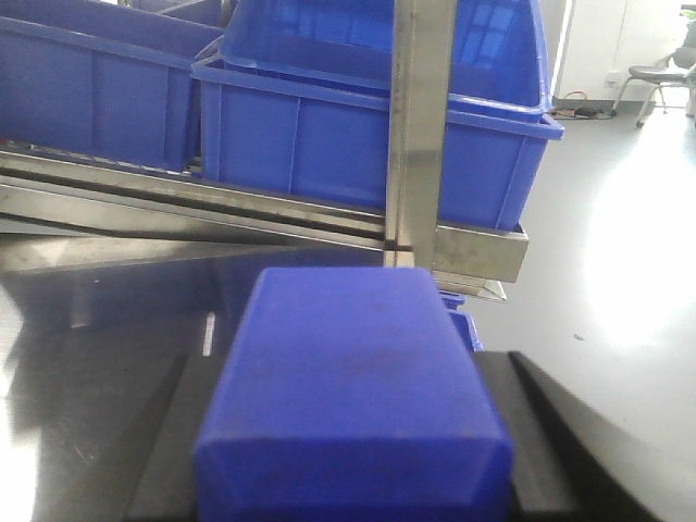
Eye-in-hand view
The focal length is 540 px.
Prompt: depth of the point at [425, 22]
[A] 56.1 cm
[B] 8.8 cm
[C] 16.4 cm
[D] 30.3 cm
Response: A

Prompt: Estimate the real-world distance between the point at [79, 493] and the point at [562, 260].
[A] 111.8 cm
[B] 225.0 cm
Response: B

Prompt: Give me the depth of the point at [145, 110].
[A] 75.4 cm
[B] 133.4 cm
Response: A

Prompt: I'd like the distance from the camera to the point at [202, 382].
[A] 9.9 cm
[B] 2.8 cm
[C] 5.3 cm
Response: A

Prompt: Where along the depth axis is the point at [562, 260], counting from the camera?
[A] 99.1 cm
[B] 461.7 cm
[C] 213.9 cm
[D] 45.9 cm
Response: C

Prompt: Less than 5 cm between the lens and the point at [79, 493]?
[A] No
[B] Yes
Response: A

